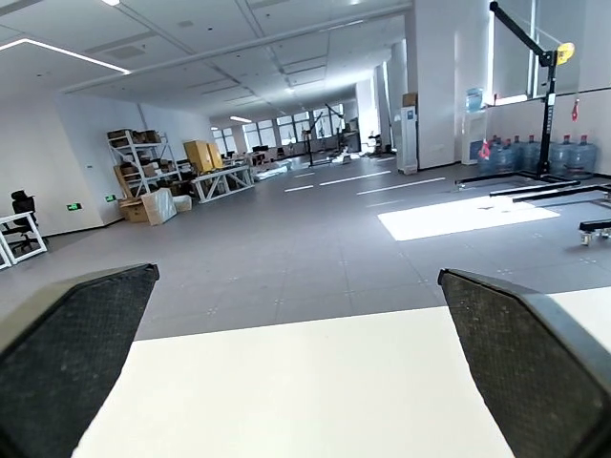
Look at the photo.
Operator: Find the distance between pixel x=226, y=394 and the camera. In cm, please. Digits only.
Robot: 36.8
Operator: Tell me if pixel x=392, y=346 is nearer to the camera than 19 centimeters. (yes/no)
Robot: No
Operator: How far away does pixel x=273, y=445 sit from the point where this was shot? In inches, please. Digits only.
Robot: 11.7
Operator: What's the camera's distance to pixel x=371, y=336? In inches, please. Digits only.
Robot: 16.6
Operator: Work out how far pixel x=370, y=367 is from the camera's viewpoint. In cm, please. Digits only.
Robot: 36.7
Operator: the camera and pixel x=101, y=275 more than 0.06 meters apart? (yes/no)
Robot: Yes
